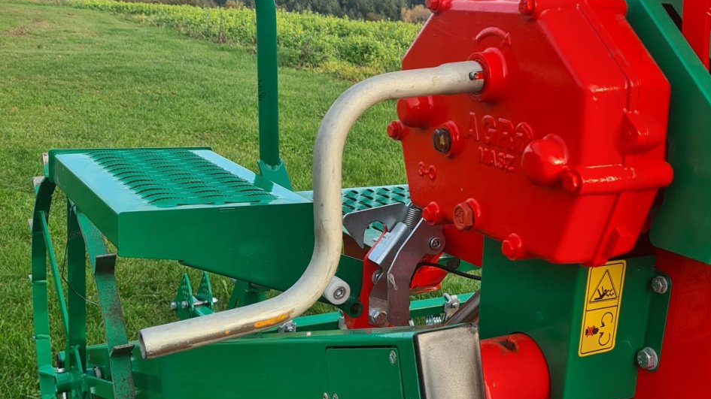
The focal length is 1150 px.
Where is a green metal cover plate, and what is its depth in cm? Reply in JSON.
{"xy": [563, 324], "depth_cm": 133.0}
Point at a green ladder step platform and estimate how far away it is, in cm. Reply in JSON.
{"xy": [199, 210], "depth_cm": 164.2}
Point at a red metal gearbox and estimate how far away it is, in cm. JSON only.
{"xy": [539, 124], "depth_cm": 122.4}
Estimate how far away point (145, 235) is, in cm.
160.2
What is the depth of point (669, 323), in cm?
135.1
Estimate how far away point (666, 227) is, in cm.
126.3
